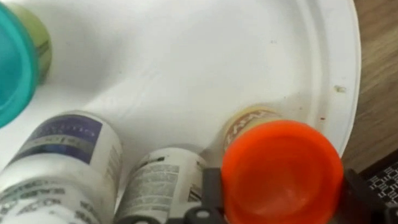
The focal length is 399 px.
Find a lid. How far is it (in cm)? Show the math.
Position in the image: (281, 182)
Endpoints: (221, 174), (343, 177)
Size in the image = √((343 - 221)² + (177 - 174)²) = 122 px
Real size ≈ 4.8 cm
Distance from the camera = focal length · real size / size in the image = 399 · 4.8 / 122 = 15.7 cm
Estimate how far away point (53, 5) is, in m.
0.181
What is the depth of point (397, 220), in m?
0.122
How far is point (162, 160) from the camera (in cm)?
18.9
